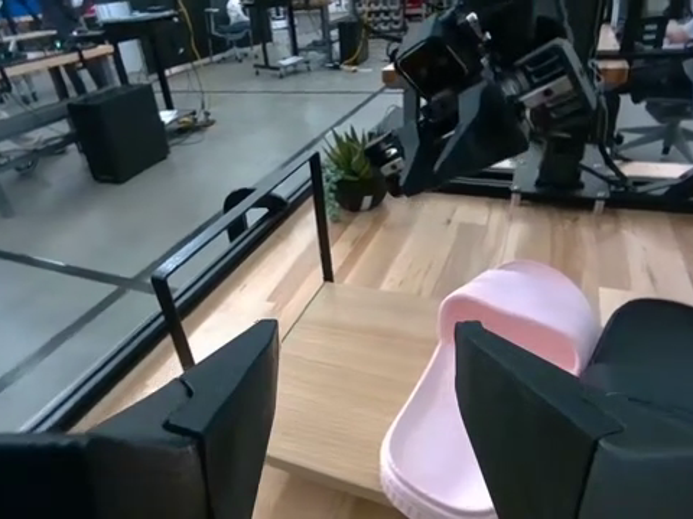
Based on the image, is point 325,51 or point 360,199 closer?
point 360,199

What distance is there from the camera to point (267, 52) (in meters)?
6.040

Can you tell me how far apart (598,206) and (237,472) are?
2.272 feet

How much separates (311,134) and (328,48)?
2456 mm

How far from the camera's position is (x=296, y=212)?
0.728 meters

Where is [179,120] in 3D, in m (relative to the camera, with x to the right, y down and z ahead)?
(-1.565, -1.306, 4.334)

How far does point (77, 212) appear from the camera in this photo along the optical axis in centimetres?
306.4

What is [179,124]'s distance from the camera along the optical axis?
4.321 meters

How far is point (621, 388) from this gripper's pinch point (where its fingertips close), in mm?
215

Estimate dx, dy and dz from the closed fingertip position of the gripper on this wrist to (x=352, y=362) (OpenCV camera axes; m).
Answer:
(-0.001, 0.063, 0.268)

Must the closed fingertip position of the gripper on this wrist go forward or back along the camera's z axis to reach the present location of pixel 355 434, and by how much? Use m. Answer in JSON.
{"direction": "forward", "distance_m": 0.209}

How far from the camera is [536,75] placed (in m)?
0.340

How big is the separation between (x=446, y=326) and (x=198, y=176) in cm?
341.0

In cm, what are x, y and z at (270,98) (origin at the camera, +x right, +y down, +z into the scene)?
(-85.1, -180.0, 521.7)

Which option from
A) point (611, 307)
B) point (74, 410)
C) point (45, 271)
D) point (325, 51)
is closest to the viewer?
point (74, 410)

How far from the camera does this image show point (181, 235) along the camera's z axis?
2.666 meters

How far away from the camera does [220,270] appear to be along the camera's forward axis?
0.572 meters

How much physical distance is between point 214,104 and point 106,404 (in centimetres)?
520.4

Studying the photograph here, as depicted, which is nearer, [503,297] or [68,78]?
[503,297]

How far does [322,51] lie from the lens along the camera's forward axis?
6.127 meters

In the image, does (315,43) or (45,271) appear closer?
(45,271)

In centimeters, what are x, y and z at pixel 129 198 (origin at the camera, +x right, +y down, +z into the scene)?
(-152.2, -42.9, 321.8)

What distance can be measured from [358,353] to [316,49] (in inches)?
252.89

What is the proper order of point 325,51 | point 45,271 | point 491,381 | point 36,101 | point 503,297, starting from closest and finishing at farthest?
point 491,381
point 503,297
point 45,271
point 36,101
point 325,51

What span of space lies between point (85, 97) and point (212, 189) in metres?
1.180

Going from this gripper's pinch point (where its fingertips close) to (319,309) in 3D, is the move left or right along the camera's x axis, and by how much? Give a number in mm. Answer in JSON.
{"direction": "left", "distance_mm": 32}

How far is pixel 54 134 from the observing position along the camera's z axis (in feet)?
11.919
